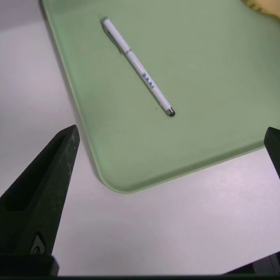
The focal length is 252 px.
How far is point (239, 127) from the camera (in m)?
0.320
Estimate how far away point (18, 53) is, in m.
0.288
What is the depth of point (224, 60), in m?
0.316
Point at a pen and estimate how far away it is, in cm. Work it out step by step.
Location: (137, 66)
Edge pixels: (102, 19), (173, 116)
Size in pixels = sqrt((173 - 102)**2 + (116 - 19)**2) = 120 px
Actual size ~ 14.0 cm
Depth = focal length * actual size / size in pixels = 252 * 14.0 / 120 = 29.4 cm
